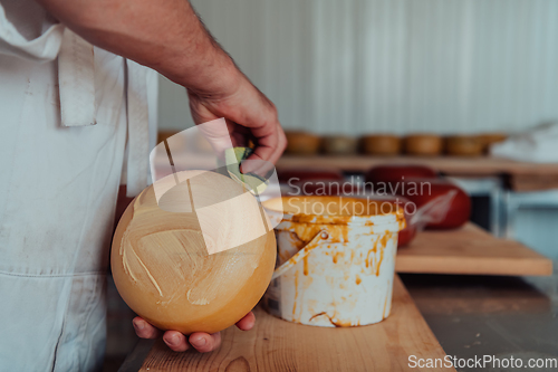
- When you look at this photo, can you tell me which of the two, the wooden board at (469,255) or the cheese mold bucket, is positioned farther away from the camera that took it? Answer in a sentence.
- From the camera's viewpoint, the farther of the wooden board at (469,255) and the cheese mold bucket is the wooden board.
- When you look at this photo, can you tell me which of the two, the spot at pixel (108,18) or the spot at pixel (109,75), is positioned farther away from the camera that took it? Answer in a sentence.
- From the camera's viewpoint, the farther of the spot at pixel (108,18) and the spot at pixel (109,75) is the spot at pixel (109,75).
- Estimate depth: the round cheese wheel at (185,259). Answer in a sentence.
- In this image, the depth of the round cheese wheel at (185,259) is roughly 76.7 cm.
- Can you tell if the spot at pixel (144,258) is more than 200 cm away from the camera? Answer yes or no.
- no
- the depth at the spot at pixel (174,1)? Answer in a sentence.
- Looking through the camera, the spot at pixel (174,1) is about 70.4 cm away.
